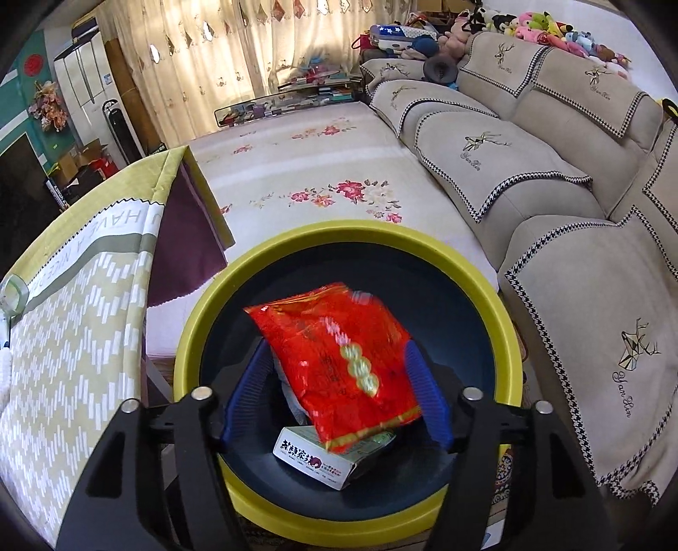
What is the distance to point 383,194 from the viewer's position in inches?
38.52

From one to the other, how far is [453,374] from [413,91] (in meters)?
1.462

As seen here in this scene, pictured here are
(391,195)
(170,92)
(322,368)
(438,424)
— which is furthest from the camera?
(170,92)

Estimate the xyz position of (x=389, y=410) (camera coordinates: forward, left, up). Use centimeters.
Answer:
(10.4, -2.3, -5.9)

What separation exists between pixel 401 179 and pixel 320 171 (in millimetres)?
376

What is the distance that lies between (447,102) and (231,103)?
2064 mm

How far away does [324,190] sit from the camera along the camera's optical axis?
1033mm

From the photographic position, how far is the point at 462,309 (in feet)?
0.584

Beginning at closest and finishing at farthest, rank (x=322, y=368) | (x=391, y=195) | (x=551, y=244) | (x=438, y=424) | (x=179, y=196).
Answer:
(x=438, y=424) < (x=322, y=368) < (x=179, y=196) < (x=551, y=244) < (x=391, y=195)

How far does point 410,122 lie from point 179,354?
125.7cm

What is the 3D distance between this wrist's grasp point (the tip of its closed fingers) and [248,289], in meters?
0.105

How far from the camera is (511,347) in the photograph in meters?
0.133

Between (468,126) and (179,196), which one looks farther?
(468,126)

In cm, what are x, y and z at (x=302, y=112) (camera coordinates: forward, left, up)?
(174.4, 26.6, 129.5)

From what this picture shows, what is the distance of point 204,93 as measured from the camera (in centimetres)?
180.5

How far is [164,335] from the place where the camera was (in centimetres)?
68.6

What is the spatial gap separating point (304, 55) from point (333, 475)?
2739 mm

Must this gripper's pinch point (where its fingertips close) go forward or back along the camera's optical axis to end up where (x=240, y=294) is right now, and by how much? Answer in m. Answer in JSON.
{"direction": "forward", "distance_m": 0.068}

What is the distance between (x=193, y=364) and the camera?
0.154m

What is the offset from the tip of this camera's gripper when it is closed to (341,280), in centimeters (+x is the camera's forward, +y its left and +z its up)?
(10.0, -0.3, 3.4)

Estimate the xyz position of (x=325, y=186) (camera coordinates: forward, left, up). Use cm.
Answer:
(105.0, 4.6, 38.3)

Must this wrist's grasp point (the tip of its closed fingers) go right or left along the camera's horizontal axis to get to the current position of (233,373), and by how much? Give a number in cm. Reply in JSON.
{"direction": "left", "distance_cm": 3.7}

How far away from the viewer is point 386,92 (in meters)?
1.238

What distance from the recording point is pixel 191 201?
14.24 inches

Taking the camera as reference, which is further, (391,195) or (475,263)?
(391,195)

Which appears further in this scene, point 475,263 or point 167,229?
point 475,263

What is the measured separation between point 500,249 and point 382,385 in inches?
27.61
